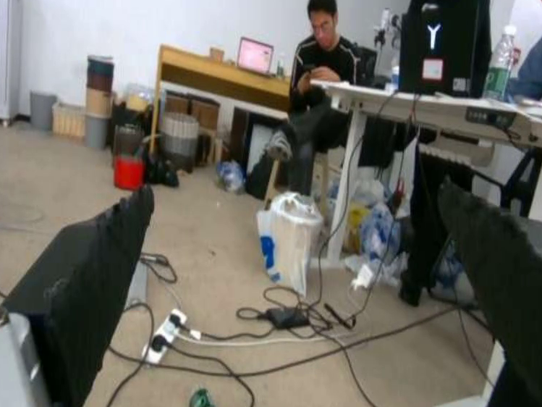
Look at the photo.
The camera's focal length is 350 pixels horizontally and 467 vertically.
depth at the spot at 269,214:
63.8 in.
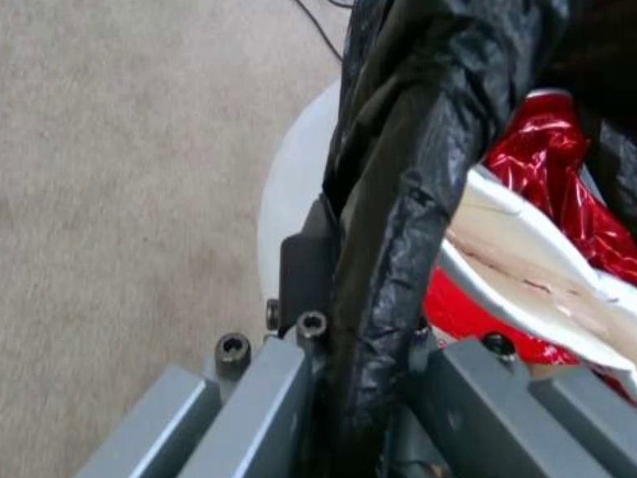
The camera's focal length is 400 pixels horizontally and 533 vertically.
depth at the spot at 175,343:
19.4 in.
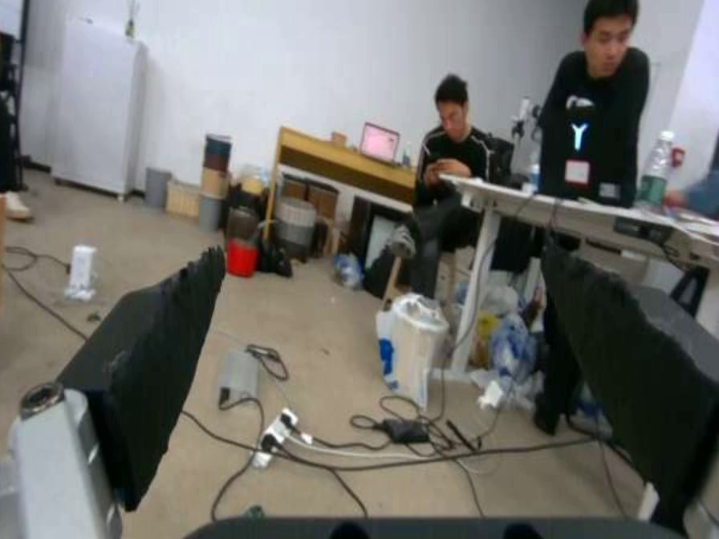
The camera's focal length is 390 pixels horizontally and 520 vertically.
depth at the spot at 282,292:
95.3 in.
